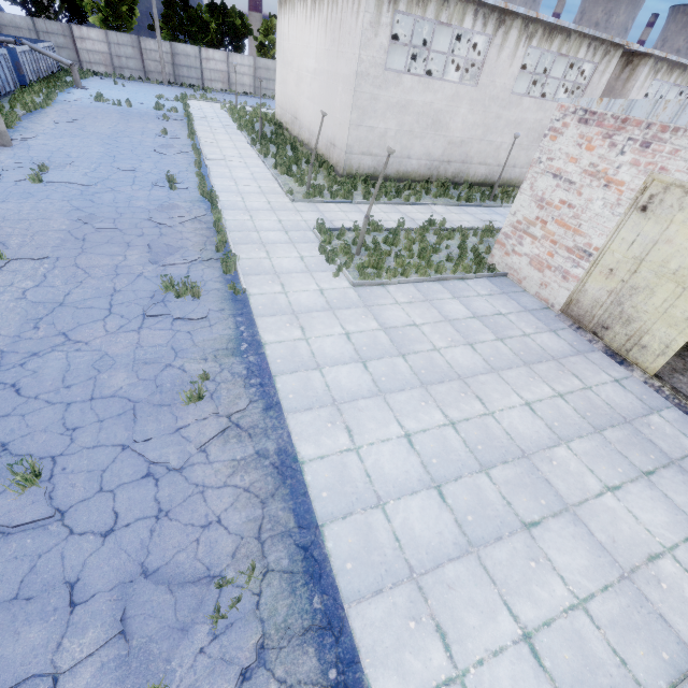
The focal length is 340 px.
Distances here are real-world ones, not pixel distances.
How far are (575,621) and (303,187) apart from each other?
56.7 ft

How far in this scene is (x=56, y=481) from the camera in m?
4.76

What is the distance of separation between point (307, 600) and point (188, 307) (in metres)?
6.44

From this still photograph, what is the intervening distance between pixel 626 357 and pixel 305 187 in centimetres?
1442

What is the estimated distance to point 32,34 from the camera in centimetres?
3266

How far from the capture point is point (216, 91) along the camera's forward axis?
3938 centimetres

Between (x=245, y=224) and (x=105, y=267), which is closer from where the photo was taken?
(x=105, y=267)

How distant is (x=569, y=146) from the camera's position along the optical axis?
9719 millimetres

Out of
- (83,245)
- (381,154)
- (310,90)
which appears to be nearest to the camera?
(83,245)

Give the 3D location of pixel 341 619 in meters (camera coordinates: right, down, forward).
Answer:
(-0.03, 3.25, 4.05)

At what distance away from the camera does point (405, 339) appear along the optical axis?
847cm

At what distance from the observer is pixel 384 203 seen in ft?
54.0

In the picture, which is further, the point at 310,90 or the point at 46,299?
the point at 310,90

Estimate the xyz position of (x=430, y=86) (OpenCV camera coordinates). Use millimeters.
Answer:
(4383, -13039, 17422)

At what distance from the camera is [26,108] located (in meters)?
19.7

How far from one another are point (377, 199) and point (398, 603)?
15.8 metres

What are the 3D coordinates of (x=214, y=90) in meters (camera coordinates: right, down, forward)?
(-14.87, -29.07, 39.50)

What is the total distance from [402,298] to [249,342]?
4657 mm

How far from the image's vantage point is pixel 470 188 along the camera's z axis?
19.9 meters

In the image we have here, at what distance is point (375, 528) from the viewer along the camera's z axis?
16.1 ft

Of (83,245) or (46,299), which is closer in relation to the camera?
(46,299)

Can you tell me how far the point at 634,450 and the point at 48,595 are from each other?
373 inches

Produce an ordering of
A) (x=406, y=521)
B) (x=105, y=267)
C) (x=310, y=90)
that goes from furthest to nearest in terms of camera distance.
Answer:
1. (x=310, y=90)
2. (x=105, y=267)
3. (x=406, y=521)
